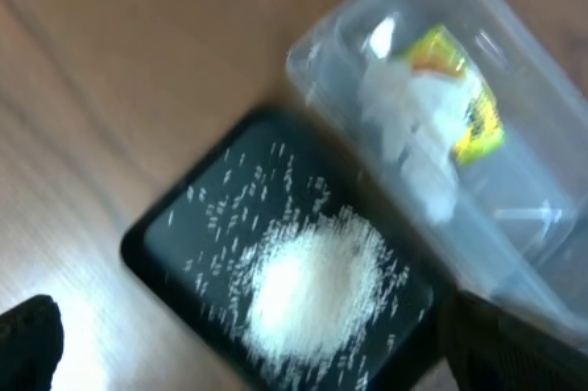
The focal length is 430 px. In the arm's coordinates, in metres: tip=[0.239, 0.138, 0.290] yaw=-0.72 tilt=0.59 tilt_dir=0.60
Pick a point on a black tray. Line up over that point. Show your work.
Black tray: at (179, 224)
Spot straight below the gripper: (191, 237)
Offset right in the image ≈ -0.010 m
Offset up in the image ≈ 0.011 m
Image right, in the arm's axes = (cos(yaw), sin(yaw)) = (cos(-0.72), sin(-0.72)) = (0.752, -0.659)
Image up, in the arm's axes = (-sin(yaw), cos(yaw)) = (0.659, 0.752)
Move = offset right × image right + offset up × image up = -0.010 × (0.752, -0.659) + 0.011 × (0.659, 0.752) = (0.000, 0.015) m
New position = tip + move = (0.239, 0.138) + (0.000, 0.015) = (0.239, 0.153) m
Length of the move = √(0.000² + 0.015²) = 0.015 m
Already lined up (within 0.02 m)? 0.015 < 0.02, so yes
